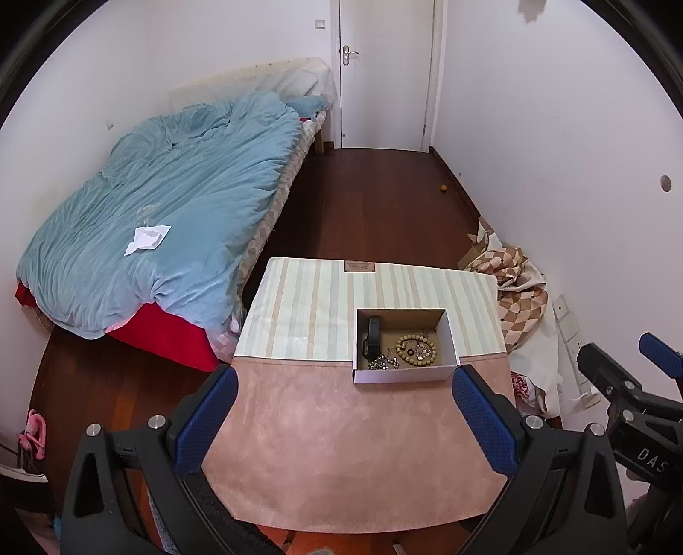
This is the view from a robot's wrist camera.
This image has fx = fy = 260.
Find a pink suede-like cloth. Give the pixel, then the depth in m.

(342, 448), 0.38 meters

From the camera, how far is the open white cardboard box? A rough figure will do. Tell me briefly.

0.42 meters, roughly.

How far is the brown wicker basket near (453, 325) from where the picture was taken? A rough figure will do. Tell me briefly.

I don't see a brown wicker basket.

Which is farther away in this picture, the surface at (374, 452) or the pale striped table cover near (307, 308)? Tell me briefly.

I think the pale striped table cover near (307, 308).

